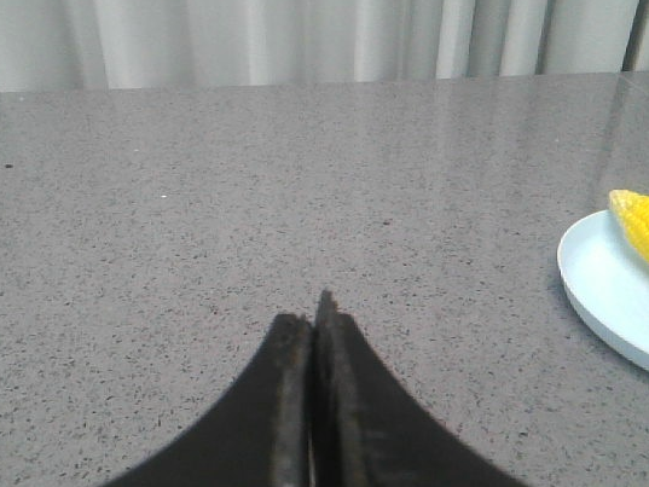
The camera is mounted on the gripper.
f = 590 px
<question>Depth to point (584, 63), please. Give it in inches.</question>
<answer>30.5 in</answer>
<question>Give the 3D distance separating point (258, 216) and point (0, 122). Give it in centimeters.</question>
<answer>36.0 cm</answer>
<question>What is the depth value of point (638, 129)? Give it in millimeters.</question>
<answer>610 mm</answer>
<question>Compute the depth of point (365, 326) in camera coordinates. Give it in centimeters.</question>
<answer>36.3 cm</answer>
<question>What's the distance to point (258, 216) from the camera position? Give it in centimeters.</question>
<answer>47.1 cm</answer>
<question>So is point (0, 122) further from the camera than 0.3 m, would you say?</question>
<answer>yep</answer>
